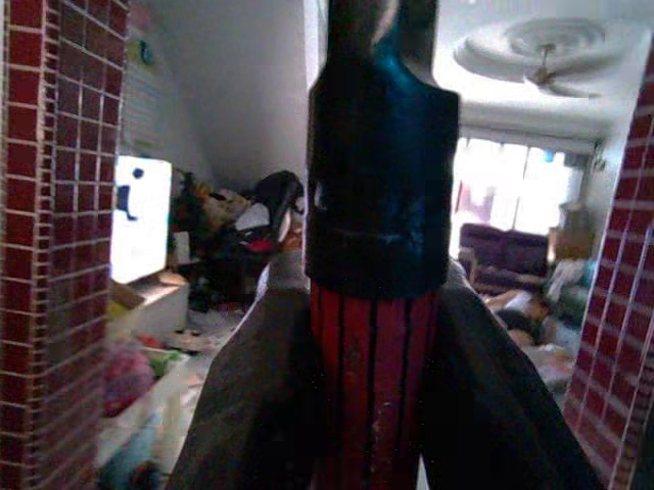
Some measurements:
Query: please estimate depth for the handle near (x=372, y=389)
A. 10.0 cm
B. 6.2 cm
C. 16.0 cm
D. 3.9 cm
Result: B
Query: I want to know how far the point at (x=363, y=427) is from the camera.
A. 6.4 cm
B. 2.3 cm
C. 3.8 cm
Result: A
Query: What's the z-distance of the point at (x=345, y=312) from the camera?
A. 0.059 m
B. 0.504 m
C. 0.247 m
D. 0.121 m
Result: A
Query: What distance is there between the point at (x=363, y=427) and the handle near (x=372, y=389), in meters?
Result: 0.007 m
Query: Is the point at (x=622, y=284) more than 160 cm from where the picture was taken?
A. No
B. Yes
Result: A
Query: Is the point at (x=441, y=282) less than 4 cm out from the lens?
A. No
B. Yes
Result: A
